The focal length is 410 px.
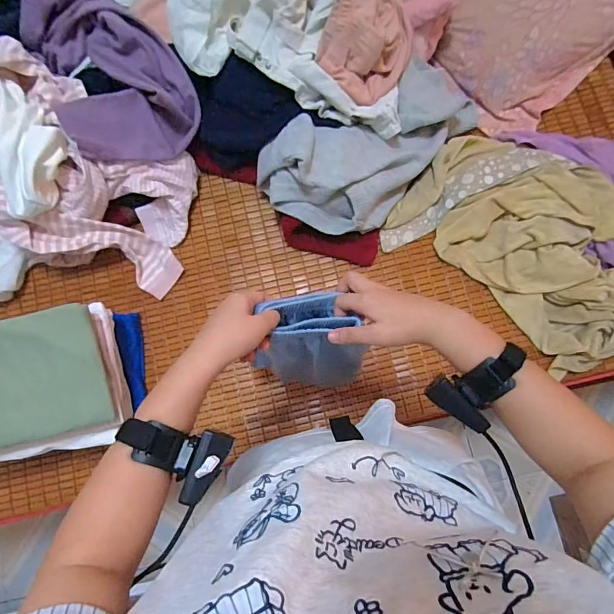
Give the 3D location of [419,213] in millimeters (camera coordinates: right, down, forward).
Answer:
(248, -201, 908)

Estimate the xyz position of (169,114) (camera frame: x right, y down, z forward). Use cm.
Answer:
(-27.4, -38.0, 85.7)

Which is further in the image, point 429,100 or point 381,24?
point 429,100

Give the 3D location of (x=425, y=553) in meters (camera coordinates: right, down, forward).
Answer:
(0.070, 0.147, 0.227)

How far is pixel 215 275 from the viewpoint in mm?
897

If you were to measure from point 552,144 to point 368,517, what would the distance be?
36.19 inches

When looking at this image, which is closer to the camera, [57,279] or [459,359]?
[459,359]

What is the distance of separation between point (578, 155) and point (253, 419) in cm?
87.2

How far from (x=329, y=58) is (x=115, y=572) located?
883mm

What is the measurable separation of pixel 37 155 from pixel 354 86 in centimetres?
59.3

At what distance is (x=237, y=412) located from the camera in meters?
0.814

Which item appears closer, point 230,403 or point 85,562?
point 85,562

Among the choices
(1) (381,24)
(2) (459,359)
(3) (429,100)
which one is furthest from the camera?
(3) (429,100)

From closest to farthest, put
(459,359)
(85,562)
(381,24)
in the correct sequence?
(85,562) < (459,359) < (381,24)

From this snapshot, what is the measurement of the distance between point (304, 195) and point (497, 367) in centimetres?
55.3

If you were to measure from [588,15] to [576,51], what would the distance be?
67 mm

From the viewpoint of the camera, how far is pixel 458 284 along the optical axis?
87.2 cm

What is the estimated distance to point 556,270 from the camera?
0.809 m

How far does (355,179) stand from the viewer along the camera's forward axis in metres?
0.814

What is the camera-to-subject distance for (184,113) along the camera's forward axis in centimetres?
87.1

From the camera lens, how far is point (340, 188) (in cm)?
81.0

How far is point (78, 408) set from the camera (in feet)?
2.189

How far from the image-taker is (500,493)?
3.959ft
